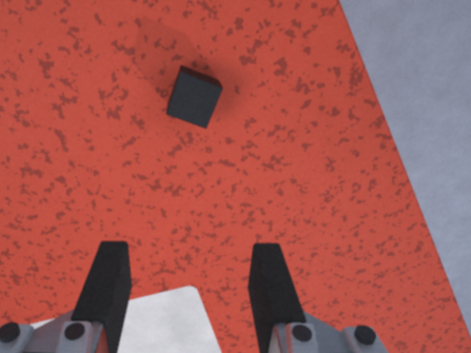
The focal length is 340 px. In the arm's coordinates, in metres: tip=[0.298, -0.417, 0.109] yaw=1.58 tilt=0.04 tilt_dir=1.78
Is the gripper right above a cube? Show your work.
Cube: pixel (194, 97)
Spot straight below the gripper: (185, 129)
Gap right in the image ≈ 0.005 m
Gap up in the image ≈ 0.029 m
Image right, in the arm's axes = (cos(yaw), sin(yaw)) = (cos(1.58), sin(1.58)) = (-0.009, 1.000)
Image up, in the arm's axes = (-sin(yaw), cos(yaw)) = (-1.000, -0.009)
Move = gap right × image right + gap up × image up = 0.005 × (-0.009, 1.000) + 0.029 × (-1.000, -0.009) = (-0.029, 0.005) m
New position = tip + move = (0.298, -0.417) + (-0.029, 0.005) = (0.269, -0.412) m
Distance to move = √((-0.029)² + 0.005²) = 0.029 m
Lined up (within 0.02 m)? 0.029 ≥ 0.02, so no
